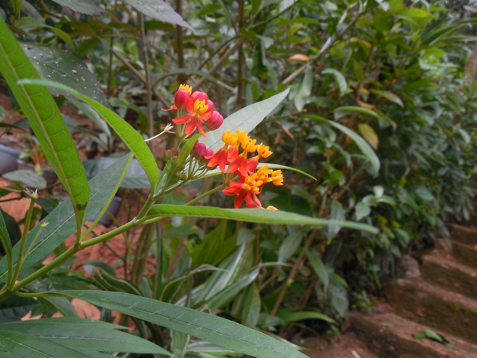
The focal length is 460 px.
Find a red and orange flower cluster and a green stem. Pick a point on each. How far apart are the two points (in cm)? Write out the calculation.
Red and orange flower cluster: at (227, 151), depth ≈ 20.9 cm
Green stem: at (23, 238), depth ≈ 20.2 cm
Offset in the image plane ≈ 9.7 cm
Depth offset = 20.9 - 20.2 = 0.7 cm
Distance = sqrt(offset in the image plane^2 + depth offset^2) = sqrt(9.7^2 + 0.7^2) = 9.7 cm
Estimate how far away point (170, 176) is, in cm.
20.8
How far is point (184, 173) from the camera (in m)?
0.214
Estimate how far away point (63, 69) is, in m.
0.273
